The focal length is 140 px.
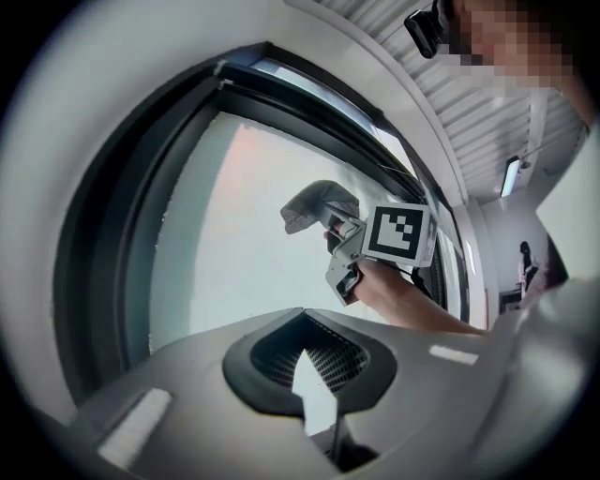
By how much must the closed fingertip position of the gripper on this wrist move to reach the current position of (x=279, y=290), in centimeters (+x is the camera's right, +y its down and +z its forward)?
(-4.2, 3.1, 11.9)

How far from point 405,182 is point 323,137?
0.37 m

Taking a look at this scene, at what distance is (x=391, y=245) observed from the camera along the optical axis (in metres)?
0.14

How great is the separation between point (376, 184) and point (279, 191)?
0.42 meters

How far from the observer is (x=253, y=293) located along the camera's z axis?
0.21m

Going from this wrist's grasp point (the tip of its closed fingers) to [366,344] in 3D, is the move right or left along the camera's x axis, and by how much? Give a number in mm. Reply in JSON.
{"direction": "right", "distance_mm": 24}

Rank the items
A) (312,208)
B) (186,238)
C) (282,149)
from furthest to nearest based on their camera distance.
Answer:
(282,149)
(312,208)
(186,238)

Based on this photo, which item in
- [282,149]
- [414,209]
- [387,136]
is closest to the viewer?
[414,209]

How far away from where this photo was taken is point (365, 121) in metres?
0.77

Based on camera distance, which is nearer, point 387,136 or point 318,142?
point 318,142

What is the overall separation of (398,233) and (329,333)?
0.393 feet

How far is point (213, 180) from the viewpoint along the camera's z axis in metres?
0.22

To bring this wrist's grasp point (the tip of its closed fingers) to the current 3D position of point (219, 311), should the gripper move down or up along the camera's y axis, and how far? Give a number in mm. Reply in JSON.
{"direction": "down", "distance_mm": 52}

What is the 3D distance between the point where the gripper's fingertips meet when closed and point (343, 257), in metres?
0.09

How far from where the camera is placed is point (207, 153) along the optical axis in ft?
0.72

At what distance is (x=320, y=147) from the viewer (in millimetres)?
373

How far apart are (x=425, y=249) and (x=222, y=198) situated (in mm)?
290

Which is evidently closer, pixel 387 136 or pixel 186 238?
pixel 186 238

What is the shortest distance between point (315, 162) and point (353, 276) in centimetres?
30.6

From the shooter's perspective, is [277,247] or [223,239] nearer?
[223,239]

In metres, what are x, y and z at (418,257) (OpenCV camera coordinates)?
(0.118, 0.017, 0.117)

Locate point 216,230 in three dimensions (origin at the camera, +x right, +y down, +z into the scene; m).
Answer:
(-0.132, -0.015, 0.203)

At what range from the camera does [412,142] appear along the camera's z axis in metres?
1.01

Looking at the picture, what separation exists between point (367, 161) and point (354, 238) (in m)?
0.36

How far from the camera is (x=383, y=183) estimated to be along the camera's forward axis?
1.611ft

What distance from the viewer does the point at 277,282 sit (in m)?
0.23

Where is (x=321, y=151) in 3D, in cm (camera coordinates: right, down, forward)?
(6.2, -26.2, 37.7)
